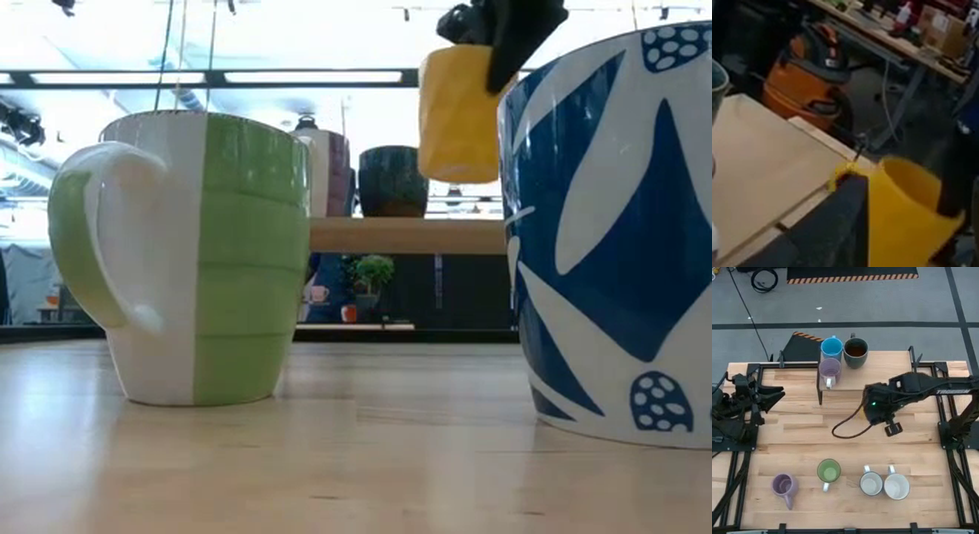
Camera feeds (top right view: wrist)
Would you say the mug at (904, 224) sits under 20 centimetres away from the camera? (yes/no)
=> no
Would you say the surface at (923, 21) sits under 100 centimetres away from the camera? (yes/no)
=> no
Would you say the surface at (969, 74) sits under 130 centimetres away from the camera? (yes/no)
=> no
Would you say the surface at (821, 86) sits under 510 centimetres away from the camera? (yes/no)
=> yes
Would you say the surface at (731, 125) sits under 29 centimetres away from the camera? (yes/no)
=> no
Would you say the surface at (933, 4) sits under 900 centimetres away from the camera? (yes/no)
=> yes
